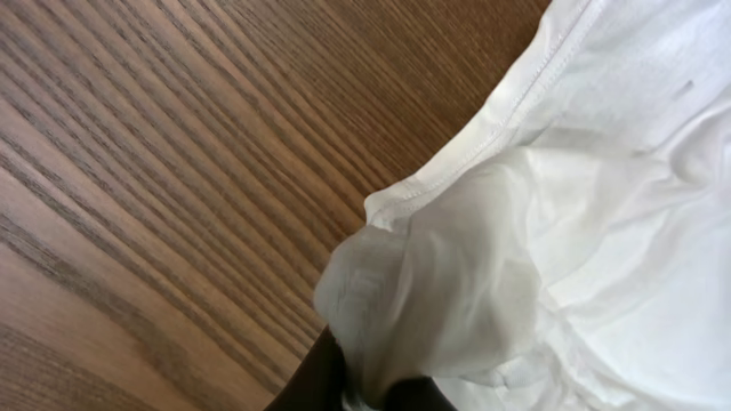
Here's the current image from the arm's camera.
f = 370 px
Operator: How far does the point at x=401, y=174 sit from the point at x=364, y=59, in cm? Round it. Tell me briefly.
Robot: I get 5 cm.
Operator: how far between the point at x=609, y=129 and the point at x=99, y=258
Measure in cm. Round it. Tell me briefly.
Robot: About 23 cm, straight-line.
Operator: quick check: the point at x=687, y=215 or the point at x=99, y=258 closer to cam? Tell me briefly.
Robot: It looks like the point at x=99, y=258 is nearer.
